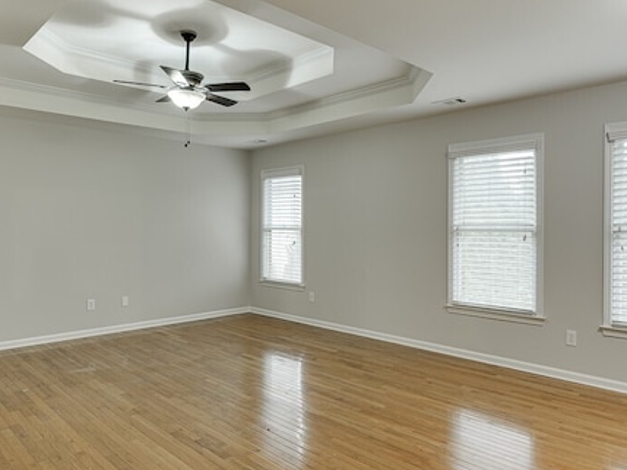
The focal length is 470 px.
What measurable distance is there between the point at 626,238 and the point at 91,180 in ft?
19.1

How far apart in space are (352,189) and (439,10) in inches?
137

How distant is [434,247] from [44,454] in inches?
157

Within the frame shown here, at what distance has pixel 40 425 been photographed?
3274 mm

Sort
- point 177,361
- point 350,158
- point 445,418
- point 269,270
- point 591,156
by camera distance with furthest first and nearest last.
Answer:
point 269,270, point 350,158, point 177,361, point 591,156, point 445,418

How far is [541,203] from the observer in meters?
4.42

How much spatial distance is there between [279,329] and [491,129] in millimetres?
3639

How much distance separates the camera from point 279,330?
6.30 meters

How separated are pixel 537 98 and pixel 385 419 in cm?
325

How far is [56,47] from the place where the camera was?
4.20 m

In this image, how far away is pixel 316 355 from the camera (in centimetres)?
509

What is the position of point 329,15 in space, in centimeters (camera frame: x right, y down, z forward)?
(9, -127, 272)

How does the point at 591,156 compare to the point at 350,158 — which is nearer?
the point at 591,156

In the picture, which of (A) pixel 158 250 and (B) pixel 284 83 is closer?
(B) pixel 284 83

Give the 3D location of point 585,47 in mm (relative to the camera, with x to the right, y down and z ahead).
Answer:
(1875, -1293, 3221)

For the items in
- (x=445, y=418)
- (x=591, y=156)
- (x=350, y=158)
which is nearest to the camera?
(x=445, y=418)

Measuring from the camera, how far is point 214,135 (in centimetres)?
629

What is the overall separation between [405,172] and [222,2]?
333 centimetres

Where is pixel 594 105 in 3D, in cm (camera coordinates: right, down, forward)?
(244, -112, 407)

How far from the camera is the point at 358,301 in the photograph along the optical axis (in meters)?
6.04

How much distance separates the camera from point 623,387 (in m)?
3.92

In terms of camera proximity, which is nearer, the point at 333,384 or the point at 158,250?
the point at 333,384

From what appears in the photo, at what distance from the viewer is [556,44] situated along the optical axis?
10.4ft
